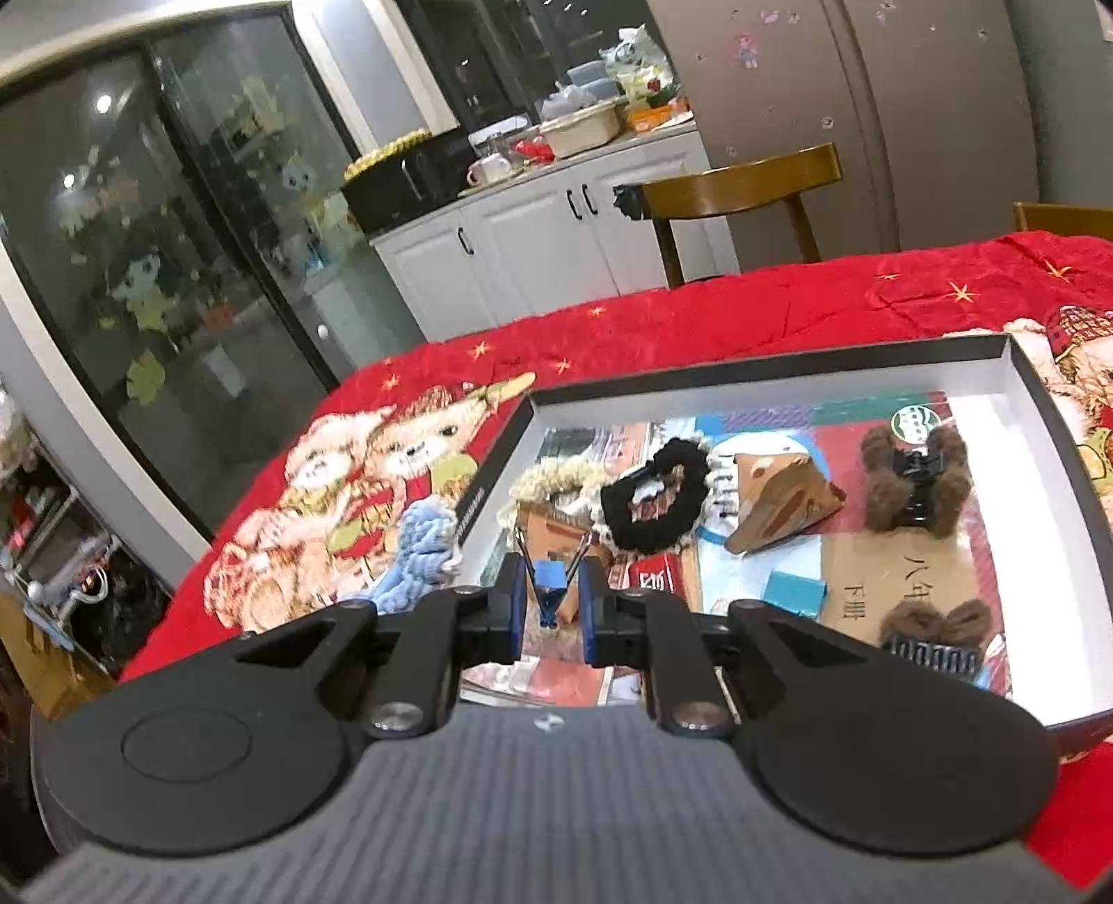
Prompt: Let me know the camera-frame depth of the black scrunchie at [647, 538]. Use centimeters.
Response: about 24.5 cm

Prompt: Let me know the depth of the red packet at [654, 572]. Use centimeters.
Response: about 23.1 cm

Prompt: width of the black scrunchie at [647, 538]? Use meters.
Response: about 0.058 m

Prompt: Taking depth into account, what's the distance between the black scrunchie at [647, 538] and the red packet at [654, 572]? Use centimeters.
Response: about 2.0 cm

